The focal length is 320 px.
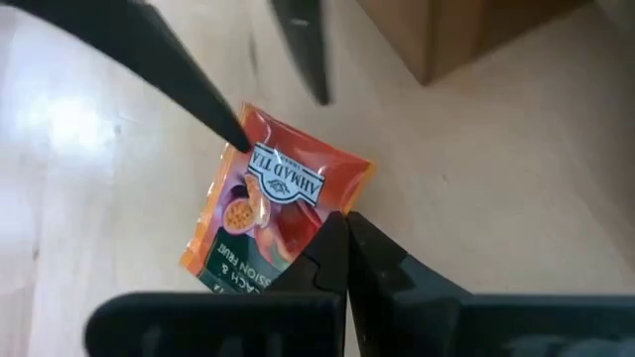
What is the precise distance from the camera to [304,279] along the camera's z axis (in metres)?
0.063

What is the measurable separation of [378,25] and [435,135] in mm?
65

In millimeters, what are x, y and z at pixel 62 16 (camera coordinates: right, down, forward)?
(-57, -36, 71)

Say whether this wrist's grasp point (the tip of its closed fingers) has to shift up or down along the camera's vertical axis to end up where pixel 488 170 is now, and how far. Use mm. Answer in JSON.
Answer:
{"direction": "up", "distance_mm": 22}

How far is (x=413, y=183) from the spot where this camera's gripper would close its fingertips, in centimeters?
3.6

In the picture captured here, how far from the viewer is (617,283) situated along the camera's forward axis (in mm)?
98

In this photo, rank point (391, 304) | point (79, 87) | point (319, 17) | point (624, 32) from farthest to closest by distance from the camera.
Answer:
point (79, 87) > point (624, 32) > point (319, 17) > point (391, 304)

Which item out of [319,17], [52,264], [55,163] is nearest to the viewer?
[319,17]

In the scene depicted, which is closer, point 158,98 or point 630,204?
point 630,204

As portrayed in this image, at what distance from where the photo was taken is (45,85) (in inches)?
8.52

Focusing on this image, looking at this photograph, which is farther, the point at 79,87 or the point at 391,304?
the point at 79,87

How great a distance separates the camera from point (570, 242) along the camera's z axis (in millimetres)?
105

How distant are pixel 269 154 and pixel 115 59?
0.052m

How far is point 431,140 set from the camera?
0.430ft

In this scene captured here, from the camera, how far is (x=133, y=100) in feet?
0.613

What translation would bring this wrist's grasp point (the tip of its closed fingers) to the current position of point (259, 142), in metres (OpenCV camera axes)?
(-0.031, -0.031, 0.005)

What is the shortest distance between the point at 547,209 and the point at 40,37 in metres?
0.339

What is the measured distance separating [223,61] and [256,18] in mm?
33

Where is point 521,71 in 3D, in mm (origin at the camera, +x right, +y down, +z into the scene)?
(85, -44, 131)

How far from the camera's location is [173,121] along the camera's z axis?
0.172m

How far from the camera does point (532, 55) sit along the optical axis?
13.3cm

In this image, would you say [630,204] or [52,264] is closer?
[630,204]

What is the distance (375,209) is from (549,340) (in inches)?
3.60

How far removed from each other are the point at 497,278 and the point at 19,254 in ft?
0.736

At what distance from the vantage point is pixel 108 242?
154mm

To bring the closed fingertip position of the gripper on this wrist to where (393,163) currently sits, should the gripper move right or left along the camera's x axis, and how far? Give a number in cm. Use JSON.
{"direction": "right", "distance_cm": 2.1}

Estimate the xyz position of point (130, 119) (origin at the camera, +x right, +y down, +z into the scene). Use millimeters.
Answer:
(-106, -33, 181)
